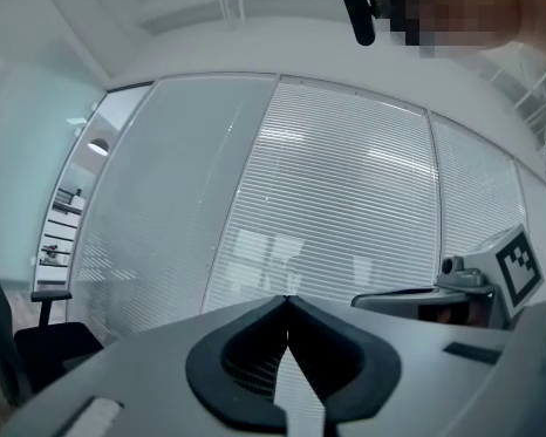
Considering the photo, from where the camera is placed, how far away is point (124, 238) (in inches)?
35.20

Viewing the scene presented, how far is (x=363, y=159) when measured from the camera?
0.860 meters

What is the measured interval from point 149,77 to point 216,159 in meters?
1.445

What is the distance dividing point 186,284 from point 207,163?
650 mm

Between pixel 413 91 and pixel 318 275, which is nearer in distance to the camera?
pixel 318 275

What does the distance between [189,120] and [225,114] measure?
0.872 ft

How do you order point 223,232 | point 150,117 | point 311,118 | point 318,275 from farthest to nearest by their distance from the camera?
1. point 150,117
2. point 311,118
3. point 223,232
4. point 318,275

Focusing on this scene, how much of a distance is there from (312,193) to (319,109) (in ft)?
1.910

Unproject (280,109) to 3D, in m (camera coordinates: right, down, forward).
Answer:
(0.043, -0.681, 0.990)

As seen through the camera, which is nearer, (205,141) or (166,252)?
(166,252)

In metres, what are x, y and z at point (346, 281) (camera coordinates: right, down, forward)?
(0.322, 0.284, 0.727)

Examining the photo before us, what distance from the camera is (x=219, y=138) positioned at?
97.8 cm

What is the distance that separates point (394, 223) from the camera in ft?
2.510

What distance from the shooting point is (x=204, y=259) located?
2.674 feet

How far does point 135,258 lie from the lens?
85.9 cm

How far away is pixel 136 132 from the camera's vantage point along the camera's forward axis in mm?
1093

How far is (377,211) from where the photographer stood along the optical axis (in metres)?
0.787

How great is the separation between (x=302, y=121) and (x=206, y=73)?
0.971 m

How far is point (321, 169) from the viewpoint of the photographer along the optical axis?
34.15 inches

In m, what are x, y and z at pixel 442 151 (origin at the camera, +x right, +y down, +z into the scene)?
(1.094, -0.425, 0.821)

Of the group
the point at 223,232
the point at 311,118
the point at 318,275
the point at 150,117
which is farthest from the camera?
the point at 150,117

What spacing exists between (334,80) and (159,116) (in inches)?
51.78

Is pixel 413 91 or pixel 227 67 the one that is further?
pixel 227 67
